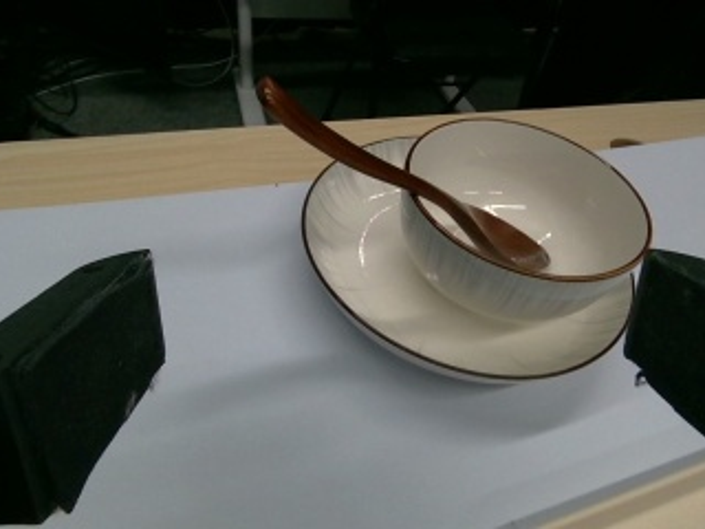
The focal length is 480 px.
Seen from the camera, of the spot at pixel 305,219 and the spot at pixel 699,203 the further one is the spot at pixel 699,203.
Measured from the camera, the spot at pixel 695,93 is 1235mm away.
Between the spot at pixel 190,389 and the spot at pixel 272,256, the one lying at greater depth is the spot at pixel 272,256.
